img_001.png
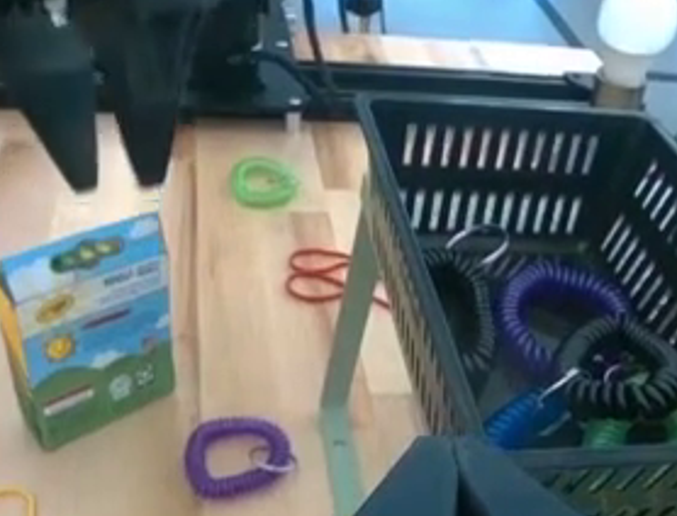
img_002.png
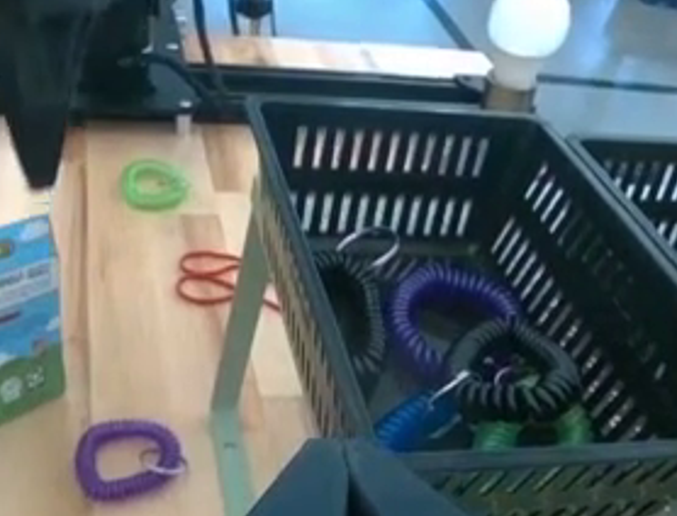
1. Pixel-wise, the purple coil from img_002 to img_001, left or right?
right
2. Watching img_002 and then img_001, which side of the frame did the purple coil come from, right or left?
left
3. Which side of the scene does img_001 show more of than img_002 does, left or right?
left
